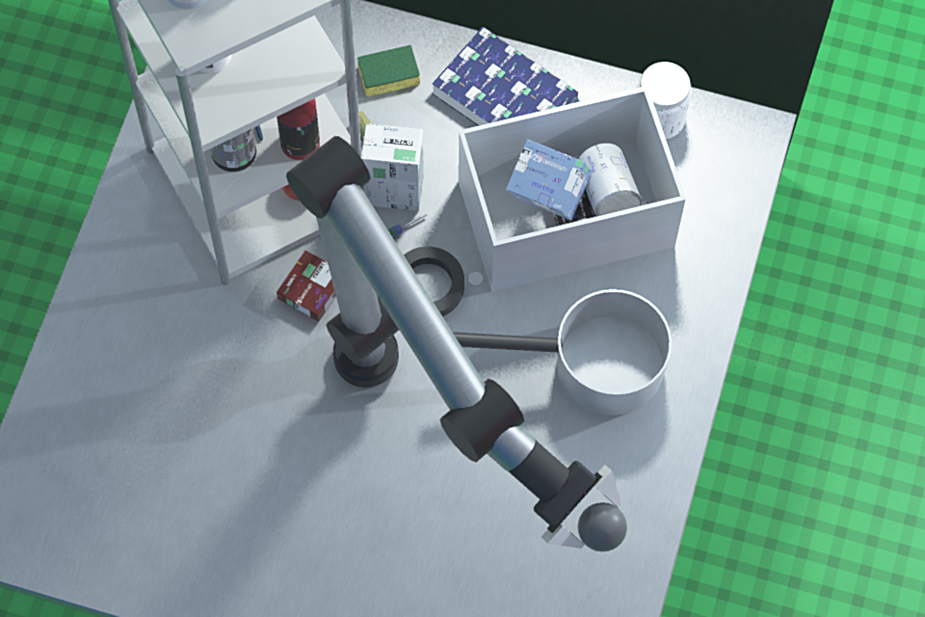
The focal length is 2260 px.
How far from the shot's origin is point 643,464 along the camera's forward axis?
11.196 feet

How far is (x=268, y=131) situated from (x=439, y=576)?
2.326 ft

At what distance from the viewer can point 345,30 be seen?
3039mm

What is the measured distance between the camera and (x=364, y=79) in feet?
11.919

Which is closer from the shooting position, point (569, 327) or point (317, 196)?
point (317, 196)

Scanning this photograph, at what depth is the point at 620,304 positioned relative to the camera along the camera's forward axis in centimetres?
346.0

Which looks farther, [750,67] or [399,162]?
[750,67]

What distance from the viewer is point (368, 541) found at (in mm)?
3360

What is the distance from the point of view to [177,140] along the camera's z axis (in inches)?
132.36

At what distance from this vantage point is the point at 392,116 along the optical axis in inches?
143.49

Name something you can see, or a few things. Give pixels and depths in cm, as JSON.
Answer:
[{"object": "box", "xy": [393, 166], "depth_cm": 344.3}]

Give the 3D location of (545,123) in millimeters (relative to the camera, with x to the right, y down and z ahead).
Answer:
(129, -285, 3487)

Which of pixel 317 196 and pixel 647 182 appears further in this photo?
pixel 647 182

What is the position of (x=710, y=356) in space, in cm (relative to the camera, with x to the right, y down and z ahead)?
(38.3, 7.4, 348.3)

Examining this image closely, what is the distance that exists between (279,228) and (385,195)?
175 millimetres

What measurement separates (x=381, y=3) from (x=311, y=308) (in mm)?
853

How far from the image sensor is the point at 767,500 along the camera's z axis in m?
4.037

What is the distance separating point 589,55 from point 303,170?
1223mm
